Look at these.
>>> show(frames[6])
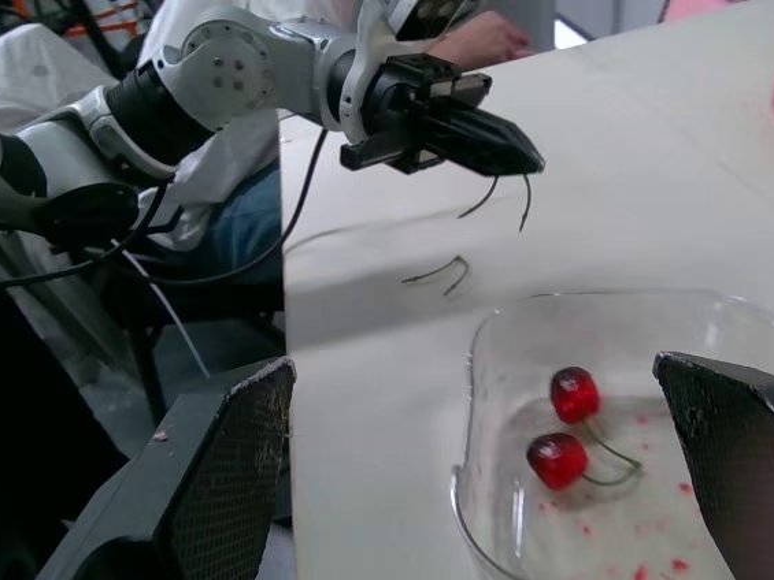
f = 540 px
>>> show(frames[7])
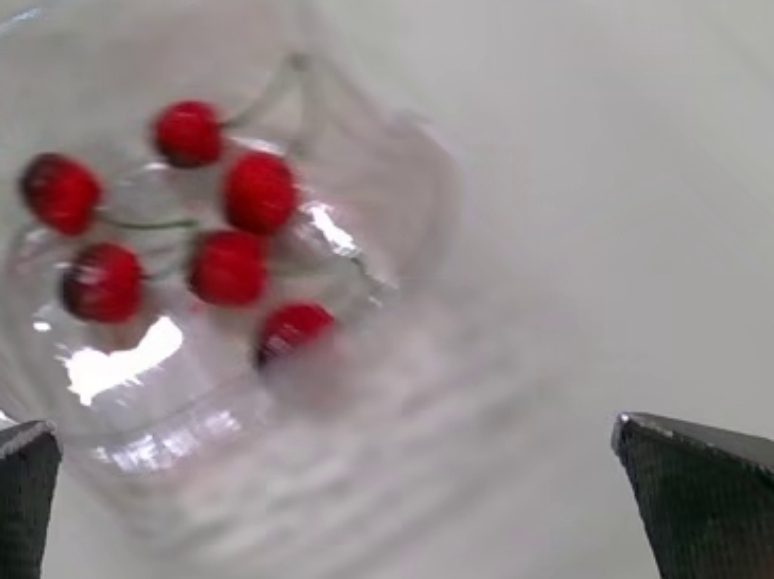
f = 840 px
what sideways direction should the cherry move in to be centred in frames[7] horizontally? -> right
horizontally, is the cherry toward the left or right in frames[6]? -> right
